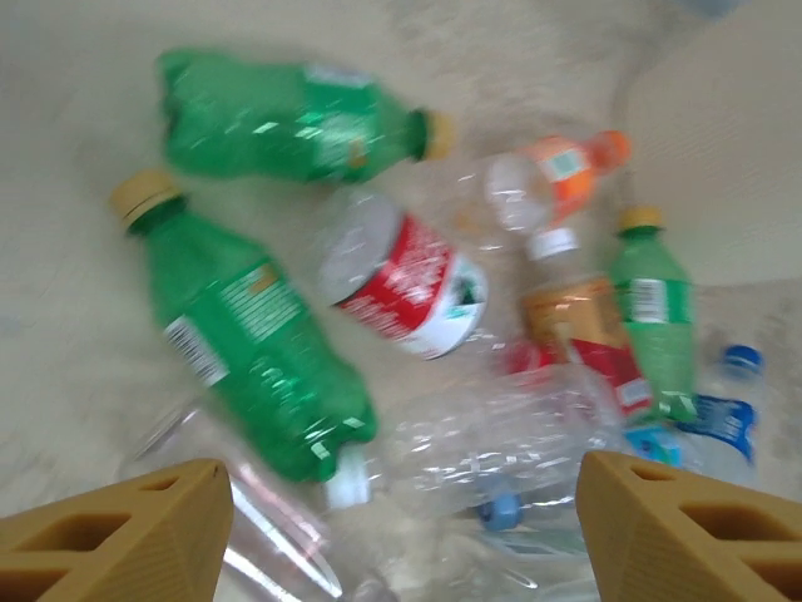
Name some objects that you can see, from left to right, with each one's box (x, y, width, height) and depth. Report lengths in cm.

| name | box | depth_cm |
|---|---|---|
| green plastic bottle | [112, 171, 265, 311] | 20.5 |
| clear plastic bottle | [119, 403, 278, 199] | 25.4 |
| green plastic bottle | [158, 49, 296, 133] | 22.5 |
| clear plastic bottle | [313, 187, 228, 180] | 22.5 |
| clear plastic bottle | [325, 366, 297, 152] | 26.8 |
| clear plastic bottle | [455, 124, 175, 126] | 31.5 |
| clear plastic bottle | [476, 475, 110, 82] | 30.2 |
| bottle with brown label | [521, 228, 131, 192] | 31.1 |
| green plastic bottle | [610, 206, 85, 215] | 34.0 |
| clear plastic bottle | [625, 423, 79, 51] | 31.9 |
| clear plastic bottle | [678, 345, 89, 142] | 45.4 |

